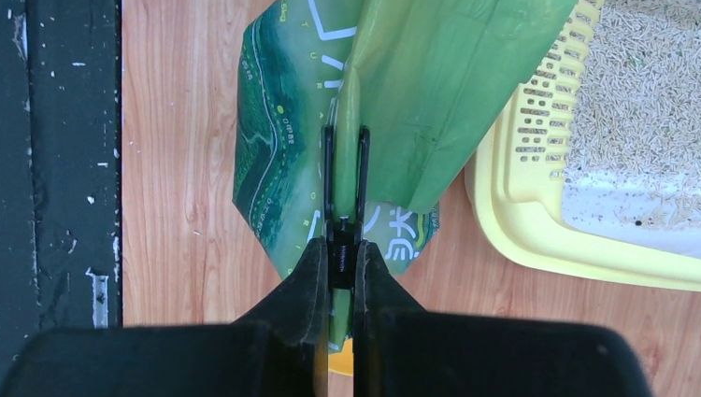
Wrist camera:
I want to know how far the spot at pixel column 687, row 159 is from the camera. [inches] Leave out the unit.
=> 16.1
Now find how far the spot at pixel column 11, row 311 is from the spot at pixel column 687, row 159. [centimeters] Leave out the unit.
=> 64.1
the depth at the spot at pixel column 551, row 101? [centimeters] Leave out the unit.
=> 28.2
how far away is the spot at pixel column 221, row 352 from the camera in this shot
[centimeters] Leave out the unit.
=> 3.3
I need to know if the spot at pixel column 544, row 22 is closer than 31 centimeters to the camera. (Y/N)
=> Y
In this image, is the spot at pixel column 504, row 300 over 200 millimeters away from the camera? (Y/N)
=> Y
